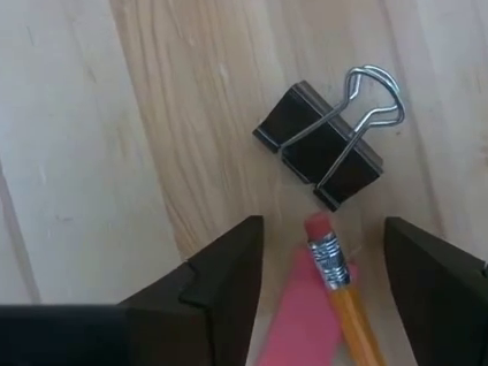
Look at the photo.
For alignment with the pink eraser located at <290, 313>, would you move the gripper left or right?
left
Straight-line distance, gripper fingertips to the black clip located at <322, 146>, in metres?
0.025 metres
